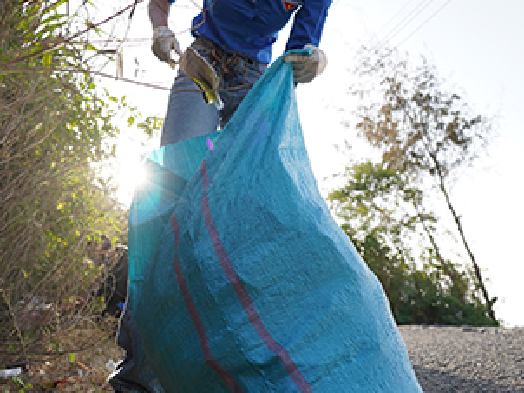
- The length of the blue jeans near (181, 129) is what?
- About 1.03 m
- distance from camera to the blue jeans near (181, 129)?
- About 1.95 m
